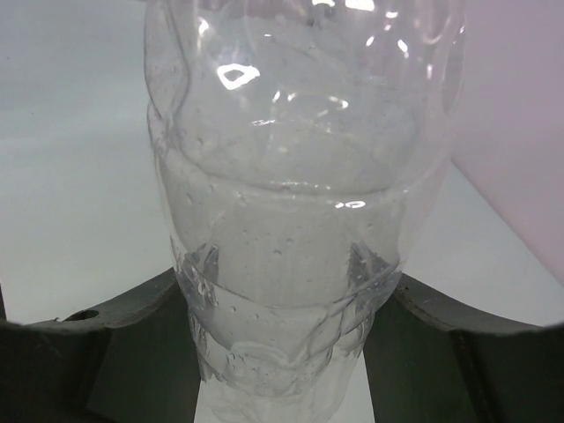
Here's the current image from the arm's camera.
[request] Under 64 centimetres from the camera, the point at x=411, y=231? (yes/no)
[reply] Yes
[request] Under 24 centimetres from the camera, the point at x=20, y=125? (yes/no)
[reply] No
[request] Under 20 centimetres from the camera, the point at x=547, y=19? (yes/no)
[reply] No
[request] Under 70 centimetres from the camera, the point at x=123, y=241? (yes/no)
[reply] Yes
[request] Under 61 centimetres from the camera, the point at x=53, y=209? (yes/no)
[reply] Yes
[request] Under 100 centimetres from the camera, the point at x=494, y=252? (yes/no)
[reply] Yes
